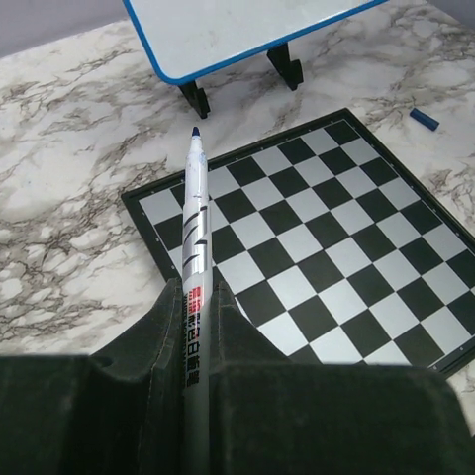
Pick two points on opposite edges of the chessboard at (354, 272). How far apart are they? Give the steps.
True size ~ 31.4 cm
Opposite edges: (237, 151), (451, 372)
Apparent size = sqrt((451 - 237)**2 + (372 - 151)**2) = 308 px
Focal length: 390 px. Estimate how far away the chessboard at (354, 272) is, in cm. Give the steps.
Distance = focal length * true size / apparent size = 390 * 31.4 / 308 = 39.8 cm
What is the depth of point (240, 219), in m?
0.412
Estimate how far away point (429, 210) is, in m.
0.433
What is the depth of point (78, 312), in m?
0.374
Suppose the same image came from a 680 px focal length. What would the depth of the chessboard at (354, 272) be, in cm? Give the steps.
Distance = focal length * true size / apparent size = 680 * 31.4 / 308 = 69.3 cm
